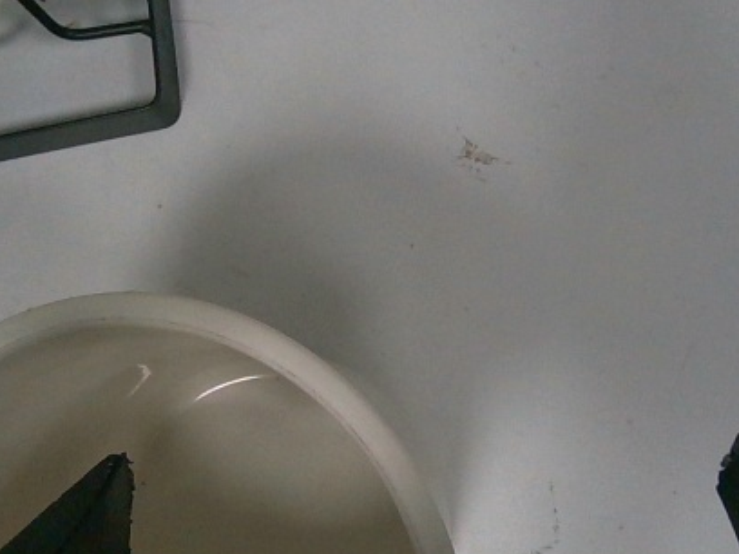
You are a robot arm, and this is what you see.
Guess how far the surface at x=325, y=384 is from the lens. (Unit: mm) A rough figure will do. 95mm
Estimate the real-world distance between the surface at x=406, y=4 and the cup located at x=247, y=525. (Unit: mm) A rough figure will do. 141mm
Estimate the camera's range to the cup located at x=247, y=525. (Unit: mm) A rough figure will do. 177mm
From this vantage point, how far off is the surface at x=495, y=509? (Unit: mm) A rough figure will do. 173mm
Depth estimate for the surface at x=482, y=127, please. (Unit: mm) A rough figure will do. 186mm
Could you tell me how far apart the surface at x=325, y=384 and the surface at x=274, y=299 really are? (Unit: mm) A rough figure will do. 93mm
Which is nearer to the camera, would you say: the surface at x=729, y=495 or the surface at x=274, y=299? the surface at x=729, y=495
